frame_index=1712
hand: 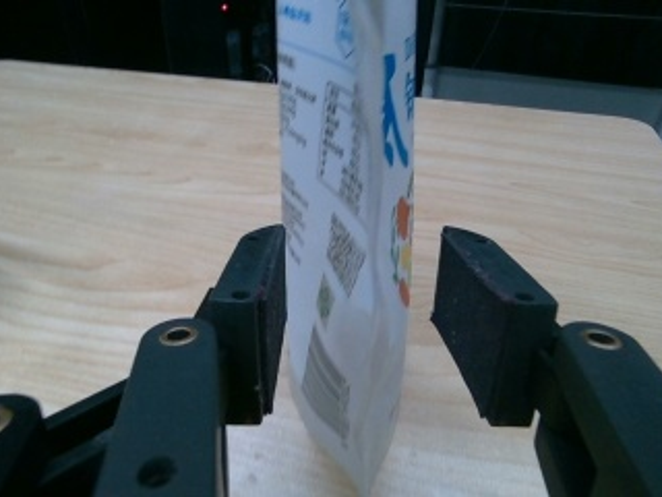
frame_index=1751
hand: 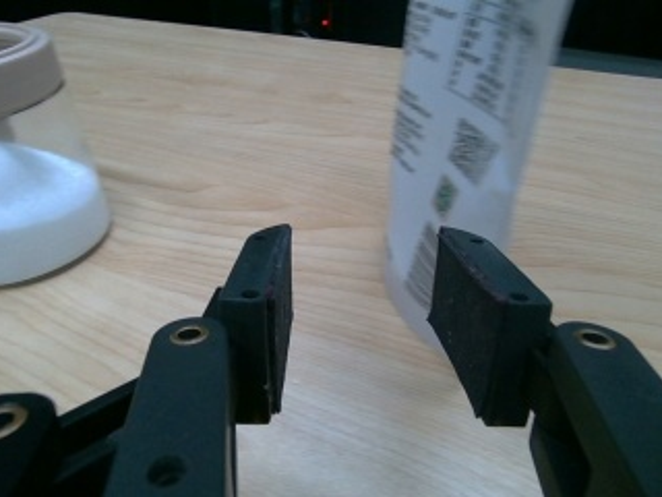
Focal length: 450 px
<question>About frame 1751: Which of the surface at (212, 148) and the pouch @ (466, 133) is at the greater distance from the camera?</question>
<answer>the surface at (212, 148)</answer>
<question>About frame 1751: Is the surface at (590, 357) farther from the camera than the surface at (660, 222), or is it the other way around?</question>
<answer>the surface at (660, 222)</answer>
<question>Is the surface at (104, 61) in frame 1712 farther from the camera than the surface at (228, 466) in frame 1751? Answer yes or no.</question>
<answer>yes</answer>
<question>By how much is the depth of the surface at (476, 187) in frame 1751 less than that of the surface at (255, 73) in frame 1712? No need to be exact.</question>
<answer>1.72 metres</answer>
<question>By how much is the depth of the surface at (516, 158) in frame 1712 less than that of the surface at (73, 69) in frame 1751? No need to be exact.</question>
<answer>0.09 metres</answer>
